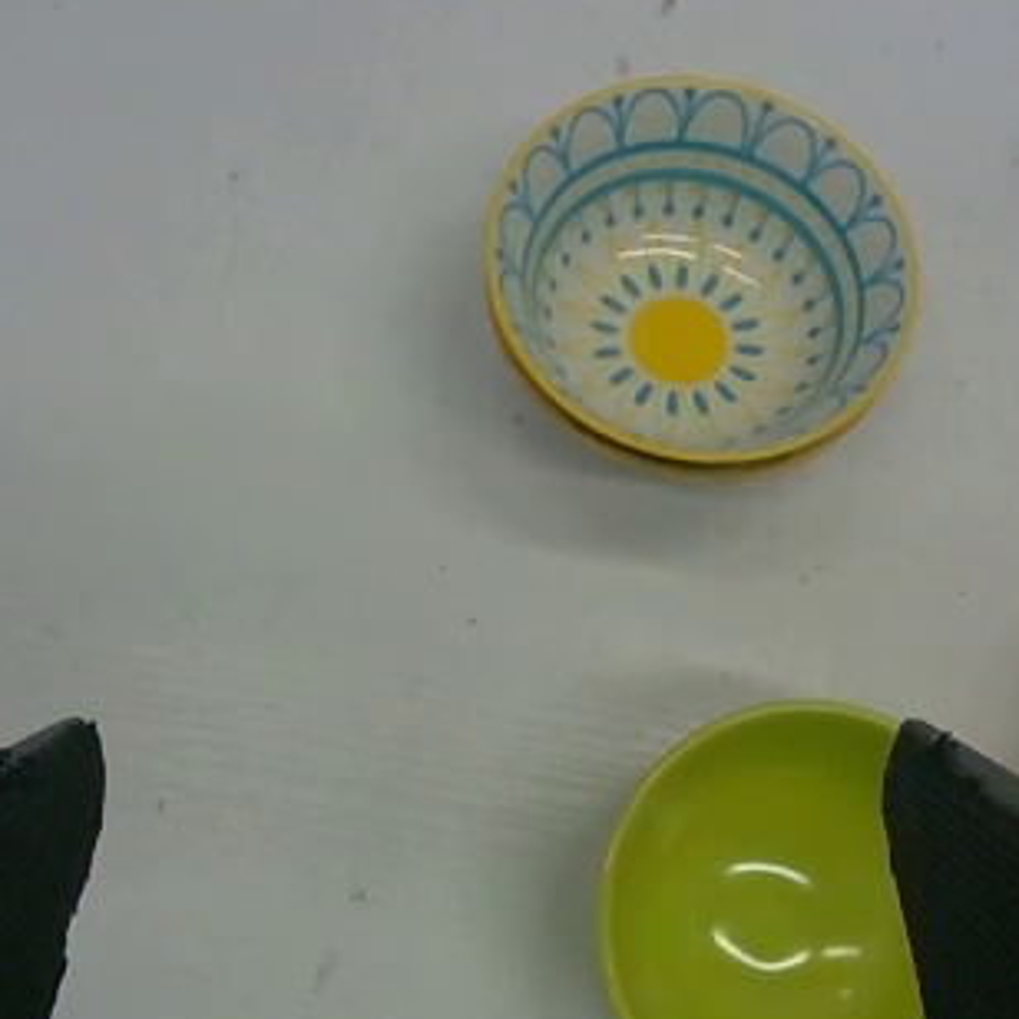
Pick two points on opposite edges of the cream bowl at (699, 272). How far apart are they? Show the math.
Real size ~ 12.1 cm
Edges: (484, 272), (914, 272)
Apparent size = 914 - 484 = 430 px
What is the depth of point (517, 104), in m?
0.44
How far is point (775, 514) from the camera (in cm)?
40.7
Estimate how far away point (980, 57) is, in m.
0.46
